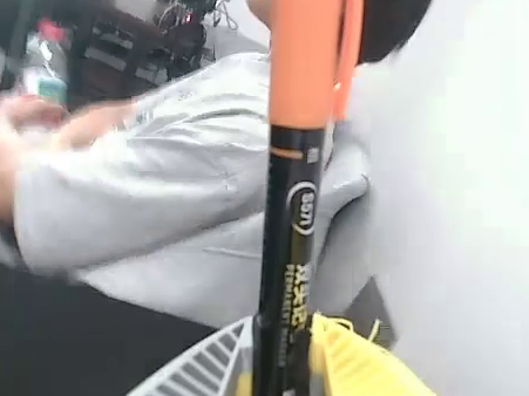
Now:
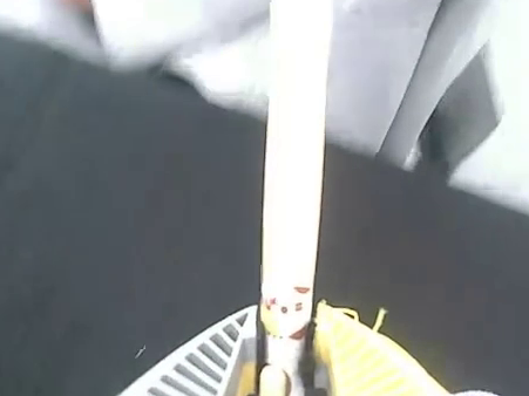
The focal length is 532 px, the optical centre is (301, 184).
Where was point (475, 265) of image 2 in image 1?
out of view
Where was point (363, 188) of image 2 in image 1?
hidden
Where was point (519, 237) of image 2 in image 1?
out of view
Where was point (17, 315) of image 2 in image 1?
out of view
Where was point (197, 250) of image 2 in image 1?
out of view
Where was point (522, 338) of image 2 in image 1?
out of view
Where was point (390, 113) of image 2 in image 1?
hidden
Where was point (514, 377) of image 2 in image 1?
out of view
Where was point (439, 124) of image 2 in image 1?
hidden
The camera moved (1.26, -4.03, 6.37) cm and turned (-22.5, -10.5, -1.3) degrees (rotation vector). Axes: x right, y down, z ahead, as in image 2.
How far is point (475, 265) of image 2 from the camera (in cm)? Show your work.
Same point in image 1: out of view, so can't triangulate
Depth by eye ≈ 45.2 cm
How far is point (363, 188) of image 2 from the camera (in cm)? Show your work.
Same point in image 1: hidden, so can't triangulate
Depth by eye ≈ 44.8 cm
